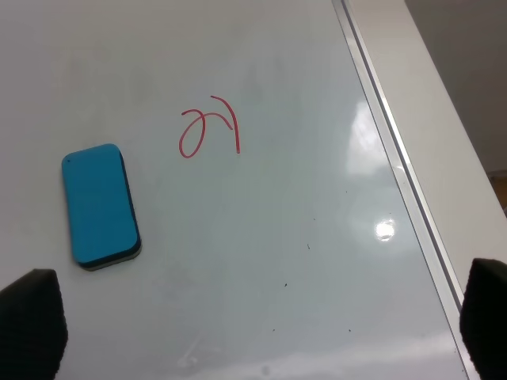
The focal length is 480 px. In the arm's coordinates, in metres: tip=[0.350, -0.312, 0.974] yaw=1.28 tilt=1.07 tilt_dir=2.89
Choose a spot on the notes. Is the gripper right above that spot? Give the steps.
Notes: at (208, 127)
Going straight down, the gripper lands: below the picture
Offset right in the picture ≈ -0.061 m
Offset up in the picture ≈ 0.284 m
Picture right, in the arm's axes = (cos(yaw), sin(yaw)) = (cos(1.28), sin(1.28)) = (0.287, 0.958)
Picture up, in the arm's axes = (-sin(yaw), cos(yaw)) = (-0.958, 0.287)
Move = offset right * picture right + offset up * picture up = -0.061 * (0.287, 0.958) + 0.284 * (-0.958, 0.287) = (-0.290, 0.023) m
Target = tip + move = (0.350, -0.312) + (-0.290, 0.023) = (0.060, -0.289) m
Distance to move = sqrt((-0.290)^2 + 0.023^2) = 0.291 m
Lined up (within 0.02 m)? 0.291 >= 0.02, so no
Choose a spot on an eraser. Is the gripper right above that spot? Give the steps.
Eraser: at (100, 205)
Going straight down, the gripper lands: below the picture
Offset right in the picture ≈ -0.145 m
Offset up in the picture ≈ 0.191 m
Picture right, in the arm's axes = (cos(yaw), sin(yaw)) = (cos(1.28), sin(1.28)) = (0.287, 0.958)
Picture up, in the arm's axes = (-sin(yaw), cos(yaw)) = (-0.958, 0.287)
Move = offset right * picture right + offset up * picture up = -0.145 * (0.287, 0.958) + 0.191 * (-0.958, 0.287) = (-0.225, -0.084) m
Target = tip + move = (0.350, -0.312) + (-0.225, -0.084) = (0.125, -0.396) m
Distance to move = sqrt((-0.225)^2 + (-0.084)^2) = 0.240 m
Lined up (within 0.02 m)? 0.240 >= 0.02, so no
